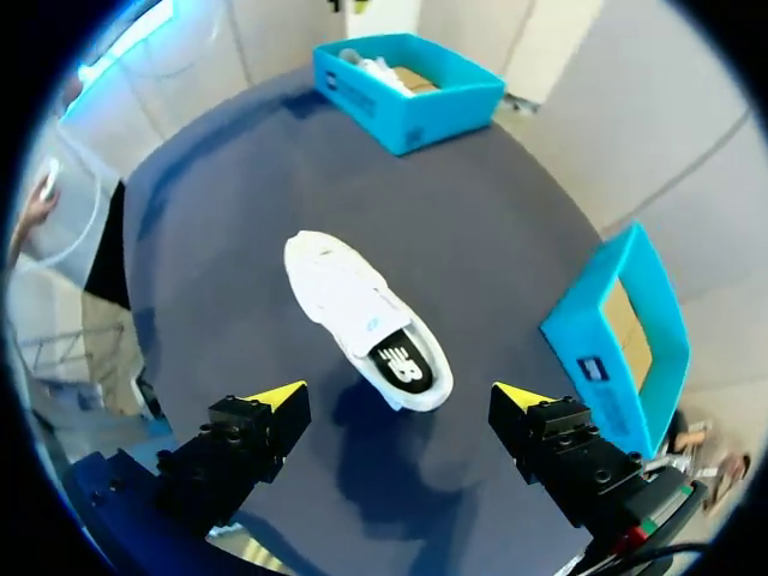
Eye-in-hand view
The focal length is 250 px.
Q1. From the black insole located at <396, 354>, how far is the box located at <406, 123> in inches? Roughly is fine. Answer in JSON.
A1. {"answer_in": 15}

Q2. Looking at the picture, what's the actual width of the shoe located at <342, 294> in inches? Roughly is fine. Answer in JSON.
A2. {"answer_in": 3}

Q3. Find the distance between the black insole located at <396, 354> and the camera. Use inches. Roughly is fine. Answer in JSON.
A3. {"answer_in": 12}

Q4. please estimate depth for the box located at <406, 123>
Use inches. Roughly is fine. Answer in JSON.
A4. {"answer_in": 14}

